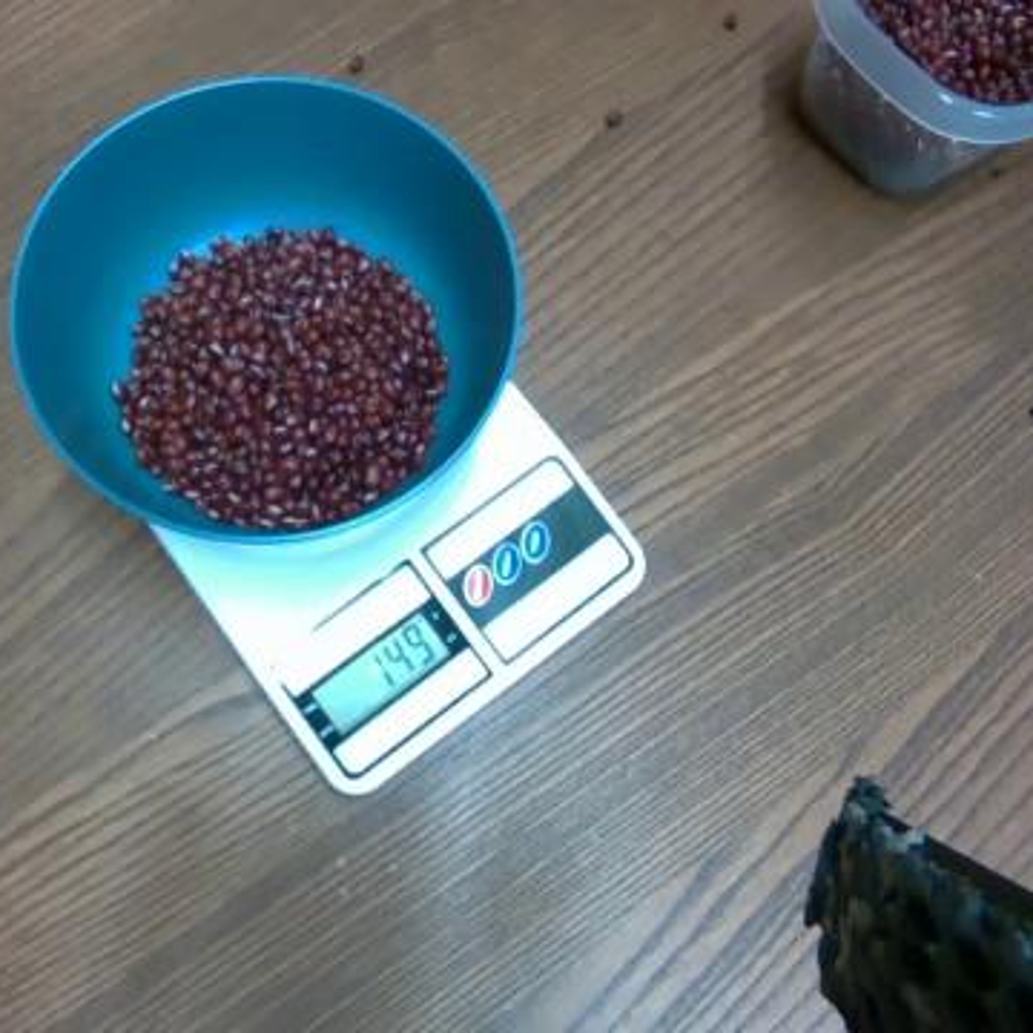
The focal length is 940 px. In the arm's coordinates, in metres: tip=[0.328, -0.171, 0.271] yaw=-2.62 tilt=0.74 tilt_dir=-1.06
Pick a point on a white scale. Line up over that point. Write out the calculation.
White scale: at (552, 492)
Where the gripper would land: (369, 811)
Error right in the image ≈ 0.070 m
Error up in the image ≈ 0.122 m
Image right, in the arm's axes = (cos(yaw), sin(yaw)) = (cos(-2.62), sin(-2.62)) = (-0.867, -0.498)
Image up, in the arm's axes = (-sin(yaw), cos(yaw)) = (0.498, -0.867)
Move = error right × image right + error up × image up = 0.070 × (-0.867, -0.498) + 0.122 × (0.498, -0.867) = (0.000, -0.141) m
Goal = tip + move = (0.328, -0.171) + (0.000, -0.141) = (0.328, -0.312) m
Length of the move = √(0.000² + (-0.141)²) = 0.141 m
Lined up before moving (within 0.02 m)? 0.141 ≥ 0.02, so no
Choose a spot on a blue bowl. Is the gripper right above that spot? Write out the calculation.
Blue bowl: at (81, 259)
Where the gripper would land: (369, 811)
Error right in the image ≈ -0.106 m
Error up in the image ≈ 0.187 m
Image right, in the arm's axes = (cos(yaw), sin(yaw)) = (cos(-2.62), sin(-2.62)) = (-0.867, -0.498)
Image up, in the arm's axes = (-sin(yaw), cos(yaw)) = (0.498, -0.867)
Move = error right × image right + error up × image up = -0.106 × (-0.867, -0.498) + 0.187 × (0.498, -0.867) = (0.185, -0.109) m
Goal = tip + move = (0.328, -0.171) + (0.185, -0.109) = (0.513, -0.280) m
Length of the move = √(0.185² + (-0.109)²) = 0.215 m
Lined up (within 0.02 m)? 0.215 ≥ 0.02, so no
